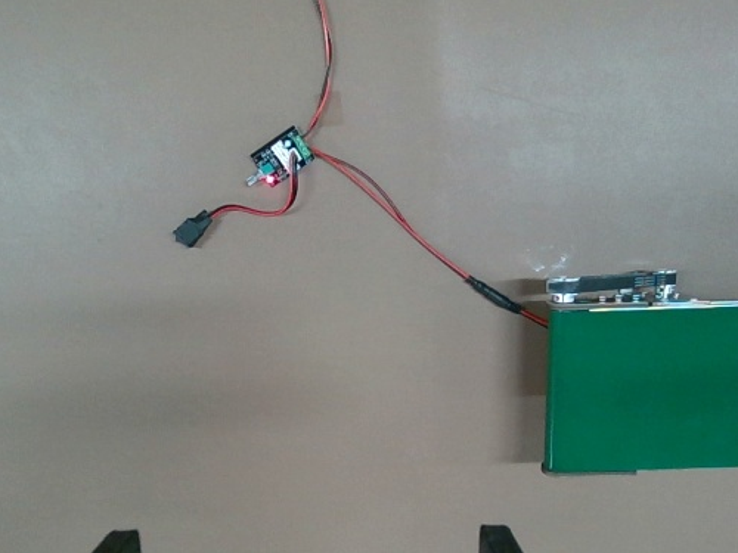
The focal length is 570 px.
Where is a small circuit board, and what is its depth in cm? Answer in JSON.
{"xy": [275, 160], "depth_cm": 52.1}
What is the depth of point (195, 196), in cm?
53.9
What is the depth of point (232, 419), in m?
0.58
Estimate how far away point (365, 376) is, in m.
0.57
